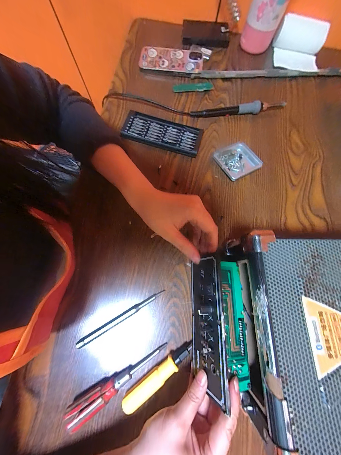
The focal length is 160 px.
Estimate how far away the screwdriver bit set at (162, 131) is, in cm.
32.4
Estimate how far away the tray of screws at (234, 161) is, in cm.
31.1
